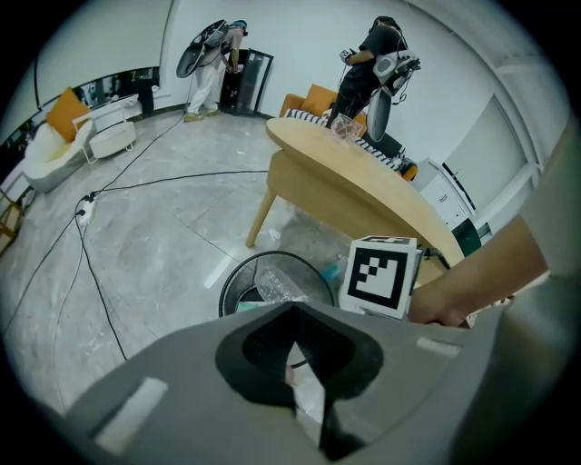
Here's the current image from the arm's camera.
Taking depth into account, the cube located at (382, 272) and the surface at (194, 126) are 196.6 centimetres apart.
Looking through the camera, the cube located at (382, 272) is about 11.1 centimetres away.
The depth of the surface at (317, 248) is 69.7 centimetres.
From the surface at (408, 295) to the surface at (349, 285) it is 5.6 centimetres.
